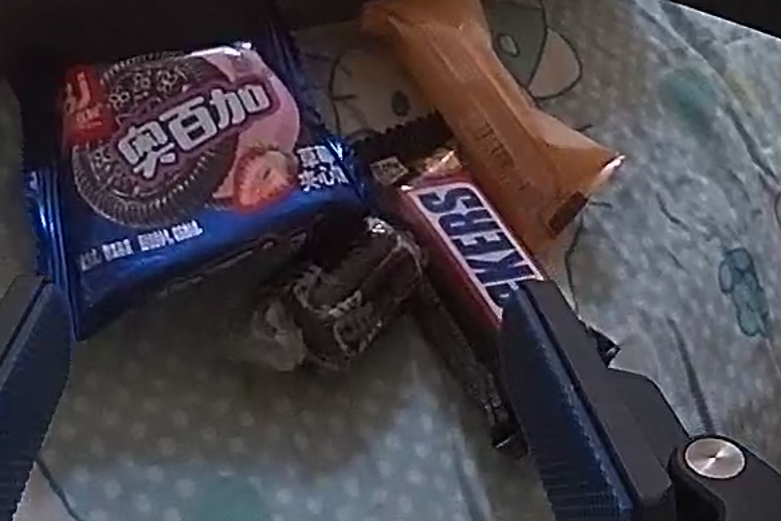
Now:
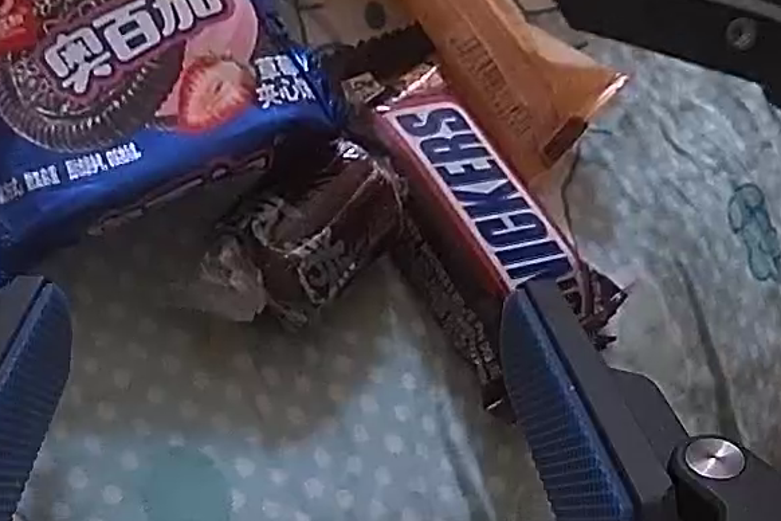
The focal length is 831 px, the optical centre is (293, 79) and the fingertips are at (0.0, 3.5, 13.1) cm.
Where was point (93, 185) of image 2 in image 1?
[160, 256]
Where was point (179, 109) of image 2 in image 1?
[233, 192]
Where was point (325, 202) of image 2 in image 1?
[356, 269]
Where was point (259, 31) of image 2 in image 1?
[301, 124]
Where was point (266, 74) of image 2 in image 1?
[307, 162]
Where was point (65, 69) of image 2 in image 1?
[135, 156]
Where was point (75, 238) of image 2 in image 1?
[144, 300]
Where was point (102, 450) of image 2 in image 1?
[163, 479]
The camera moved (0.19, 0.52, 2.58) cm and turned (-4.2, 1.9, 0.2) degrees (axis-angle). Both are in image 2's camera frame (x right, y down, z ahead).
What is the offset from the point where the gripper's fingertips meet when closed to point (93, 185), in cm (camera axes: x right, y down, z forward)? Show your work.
Same point in image 1: (160, 256)
Lens distortion: small
Without the rotation = (160, 256) rotated by (4.2, -1.9, -0.2) degrees = (134, 195)
Shift in x = 134 - 93 = 41 px
Pixels from centre = 134 - 293 = -159 px
Depth = (focal length * move right - pixels from centre * move ahead) / shift = (831 * 0.19 - (-159) * 2.58) / 41 = (157.89 - (-410.22)) / 41 = 568.11 / 41 = 13.9 cm
Right of the camera = (x - centre x) * depth / focal length = (93 - 293) * 13.9 / 831 = -3.3 cm
Down from the camera = (y - centre y) * depth / focal length = (185 - 79) * 13.9 / 831 = 1.8 cm
Offset = (right, down, depth) - fingertips = (-3.3, 1.8, 13.9) - (0.0, 3.5, 13.1) = (-3.3, -1.7, 0.8) cm
Would closing now pinch that exact spot? maybe
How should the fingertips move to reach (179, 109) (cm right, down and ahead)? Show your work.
Same point in image 1: (233, 192)
Lens distortion: small
Without the rotation = (233, 192) rotated by (4.2, -1.9, -0.2) degrees = (206, 131)
Shift in x = 206 - 179 = 27 px
Pixels from centre = 206 - 293 = -87 px
Depth = (focal length * move right - pixels from centre * move ahead) / shift = (831 * 0.19 - (-87) * 2.58) / 27 = (157.89 - (-224.46)) / 27 = 382.35 / 27 = 14.2 cm
Right of the camera = (x - centre x) * depth / focal length = (179 - 293) * 14.2 / 831 = -1.9 cm
Down from the camera = (y - centre y) * depth / focal length = (109 - 79) * 14.2 / 831 = 0.5 cm
Offset = (right, down, depth) - fingertips = (-1.9, 0.5, 14.2) - (0.0, 3.5, 13.1) = (-1.9, -3.0, 1.1) cm
Would closing now pinch that exact spot? no
